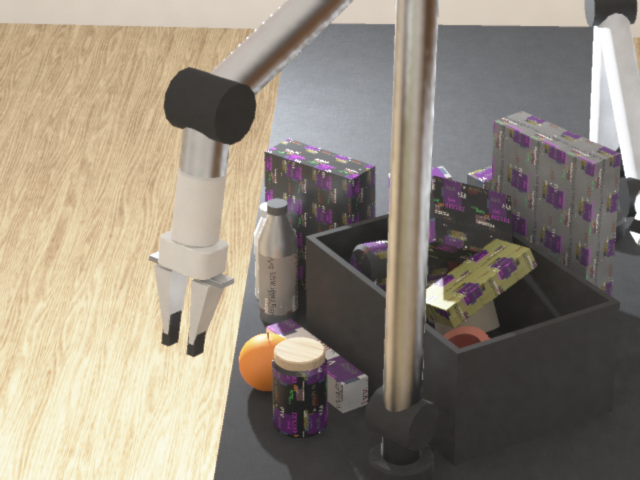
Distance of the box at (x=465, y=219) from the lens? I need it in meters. 2.81
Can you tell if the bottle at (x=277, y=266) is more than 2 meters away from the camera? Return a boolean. true
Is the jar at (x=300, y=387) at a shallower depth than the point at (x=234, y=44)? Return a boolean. true
